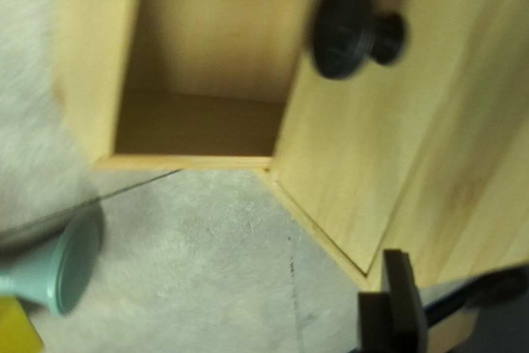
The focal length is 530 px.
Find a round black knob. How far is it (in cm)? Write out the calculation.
Pixel: (353, 33)
Endpoints: (312, 32), (406, 32)
Span in the image = 406 - 312 = 94 px
True span ≈ 3.1 cm
Distance = focal length · true span / span in the image = 530 · 3.1 / 94 = 17.5 cm
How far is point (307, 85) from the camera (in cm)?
21.9
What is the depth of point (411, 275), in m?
0.132
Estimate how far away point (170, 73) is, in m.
0.270
